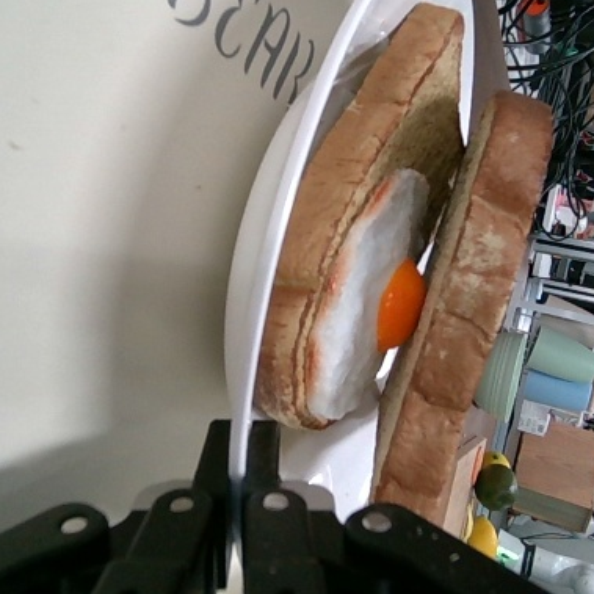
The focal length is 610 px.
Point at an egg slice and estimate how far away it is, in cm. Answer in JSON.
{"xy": [372, 298], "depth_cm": 19.7}
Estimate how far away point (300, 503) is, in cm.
11.8
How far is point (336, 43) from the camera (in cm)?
13.9
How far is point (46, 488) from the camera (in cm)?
14.5
